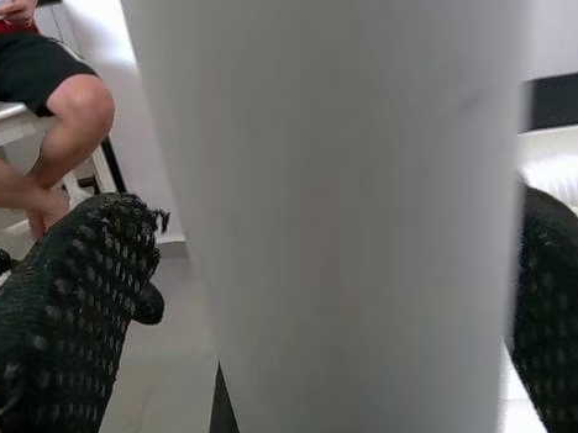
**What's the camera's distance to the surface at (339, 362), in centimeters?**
It's 6.6 cm away.

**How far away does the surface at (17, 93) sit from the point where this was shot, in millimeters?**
Maybe 908 mm.

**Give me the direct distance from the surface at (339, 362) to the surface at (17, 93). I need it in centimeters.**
roughly 102.3 cm

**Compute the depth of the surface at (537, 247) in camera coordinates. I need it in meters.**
It's about 0.075 m away.

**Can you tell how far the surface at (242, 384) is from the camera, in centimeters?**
8.0 cm.

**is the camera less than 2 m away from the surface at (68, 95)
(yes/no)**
yes

